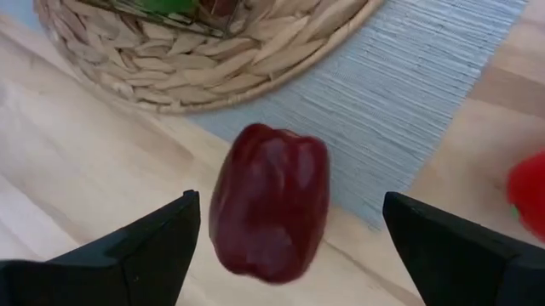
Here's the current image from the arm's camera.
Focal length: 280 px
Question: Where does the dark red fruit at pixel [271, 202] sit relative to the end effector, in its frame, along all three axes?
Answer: left by 10 mm, down by 13 mm, forward by 22 mm

